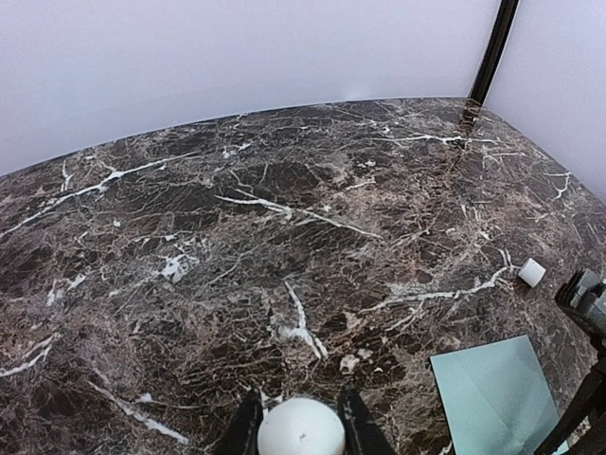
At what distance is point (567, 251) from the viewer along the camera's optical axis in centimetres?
32.0

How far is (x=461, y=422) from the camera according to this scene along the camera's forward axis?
0.184 metres

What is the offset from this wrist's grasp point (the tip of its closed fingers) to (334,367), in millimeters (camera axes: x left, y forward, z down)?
(-26, 122, 43)

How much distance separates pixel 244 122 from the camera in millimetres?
436

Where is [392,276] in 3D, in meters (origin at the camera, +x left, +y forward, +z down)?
(-0.085, 0.275, 0.041)

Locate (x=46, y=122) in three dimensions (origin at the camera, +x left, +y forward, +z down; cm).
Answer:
(34.4, 34.3, -14.7)

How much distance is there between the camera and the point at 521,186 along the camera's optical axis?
0.410m

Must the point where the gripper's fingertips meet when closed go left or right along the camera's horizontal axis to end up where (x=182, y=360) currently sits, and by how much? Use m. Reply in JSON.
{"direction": "left", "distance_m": 0.081}

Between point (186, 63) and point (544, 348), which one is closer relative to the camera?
point (544, 348)

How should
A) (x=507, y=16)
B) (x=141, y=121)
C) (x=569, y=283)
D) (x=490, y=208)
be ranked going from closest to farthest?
(x=569, y=283) < (x=490, y=208) < (x=141, y=121) < (x=507, y=16)

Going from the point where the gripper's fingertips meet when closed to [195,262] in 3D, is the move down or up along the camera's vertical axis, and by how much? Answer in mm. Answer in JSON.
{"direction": "up", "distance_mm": 26}

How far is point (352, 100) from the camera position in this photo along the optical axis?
56.6 cm

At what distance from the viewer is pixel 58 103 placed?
337 millimetres

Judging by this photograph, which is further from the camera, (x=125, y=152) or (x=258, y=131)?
(x=258, y=131)

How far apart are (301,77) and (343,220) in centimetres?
29.6

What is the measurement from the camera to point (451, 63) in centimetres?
60.4

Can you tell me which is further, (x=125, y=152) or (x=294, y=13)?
(x=294, y=13)

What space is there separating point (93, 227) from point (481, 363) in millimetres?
372

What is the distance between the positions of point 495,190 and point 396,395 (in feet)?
1.080

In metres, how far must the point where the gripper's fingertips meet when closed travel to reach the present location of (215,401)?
0.126

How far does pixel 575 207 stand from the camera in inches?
15.61

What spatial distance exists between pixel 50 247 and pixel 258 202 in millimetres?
219

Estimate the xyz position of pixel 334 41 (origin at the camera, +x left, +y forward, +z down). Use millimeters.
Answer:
(-64, 466, -304)

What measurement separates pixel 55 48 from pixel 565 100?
91.9 centimetres

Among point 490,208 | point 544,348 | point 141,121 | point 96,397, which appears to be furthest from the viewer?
point 141,121

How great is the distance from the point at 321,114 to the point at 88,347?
0.431 m

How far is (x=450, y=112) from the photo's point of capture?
1.842 feet
